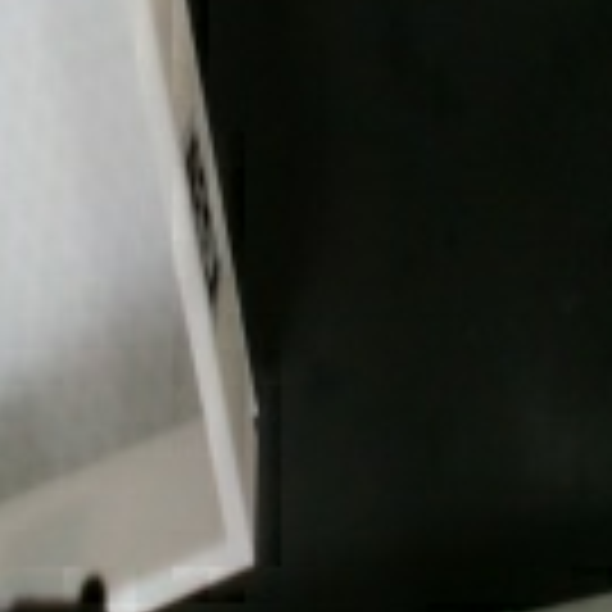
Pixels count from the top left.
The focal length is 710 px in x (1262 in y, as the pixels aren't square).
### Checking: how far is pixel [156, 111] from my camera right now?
14.0 cm

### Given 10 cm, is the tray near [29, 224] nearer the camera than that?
no

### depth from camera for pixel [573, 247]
19.6 cm

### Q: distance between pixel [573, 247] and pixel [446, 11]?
5.3 cm

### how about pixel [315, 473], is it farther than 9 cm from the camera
yes

